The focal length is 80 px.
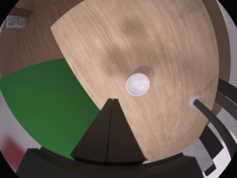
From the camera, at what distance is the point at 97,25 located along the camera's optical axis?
0.699 feet

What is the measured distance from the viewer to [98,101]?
33.0 centimetres

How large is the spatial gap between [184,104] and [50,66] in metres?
0.975

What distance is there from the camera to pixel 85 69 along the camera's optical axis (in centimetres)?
27.5

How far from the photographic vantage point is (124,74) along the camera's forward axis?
0.289 m

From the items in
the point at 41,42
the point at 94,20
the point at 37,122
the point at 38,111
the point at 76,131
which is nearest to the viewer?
the point at 94,20

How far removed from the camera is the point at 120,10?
0.190 meters

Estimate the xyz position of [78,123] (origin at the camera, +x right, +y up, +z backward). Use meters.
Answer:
(-0.318, -0.267, -0.558)

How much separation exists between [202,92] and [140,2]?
1.938 ft

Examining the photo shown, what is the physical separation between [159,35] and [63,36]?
356 millimetres

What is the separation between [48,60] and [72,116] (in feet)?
3.748

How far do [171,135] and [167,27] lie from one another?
708 mm

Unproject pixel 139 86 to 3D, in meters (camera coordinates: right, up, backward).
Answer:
(0.079, 0.008, -0.305)

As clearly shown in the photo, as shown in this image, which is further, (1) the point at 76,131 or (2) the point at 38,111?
(1) the point at 76,131

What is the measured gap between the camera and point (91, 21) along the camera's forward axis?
205 millimetres

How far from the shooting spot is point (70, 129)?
457 mm

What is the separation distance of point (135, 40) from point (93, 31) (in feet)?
0.480

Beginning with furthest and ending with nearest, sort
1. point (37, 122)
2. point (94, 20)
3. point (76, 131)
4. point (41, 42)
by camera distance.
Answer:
point (41, 42) > point (76, 131) > point (37, 122) > point (94, 20)

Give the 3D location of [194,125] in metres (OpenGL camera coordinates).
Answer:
(0.701, -0.337, -0.484)

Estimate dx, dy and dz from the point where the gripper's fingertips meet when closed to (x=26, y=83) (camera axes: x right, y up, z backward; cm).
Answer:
(-51.4, 5.2, -13.3)

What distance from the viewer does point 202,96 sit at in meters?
0.350

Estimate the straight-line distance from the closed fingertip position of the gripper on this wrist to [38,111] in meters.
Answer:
0.474

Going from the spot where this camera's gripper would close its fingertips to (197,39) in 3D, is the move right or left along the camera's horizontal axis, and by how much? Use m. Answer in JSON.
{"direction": "right", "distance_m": 0.390}

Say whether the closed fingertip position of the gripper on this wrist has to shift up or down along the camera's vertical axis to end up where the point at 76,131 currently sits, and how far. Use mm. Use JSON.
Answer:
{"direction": "down", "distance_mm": 294}

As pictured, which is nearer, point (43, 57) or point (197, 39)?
point (197, 39)

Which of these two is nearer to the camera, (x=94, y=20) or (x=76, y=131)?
(x=94, y=20)

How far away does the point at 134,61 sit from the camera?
27.0 cm
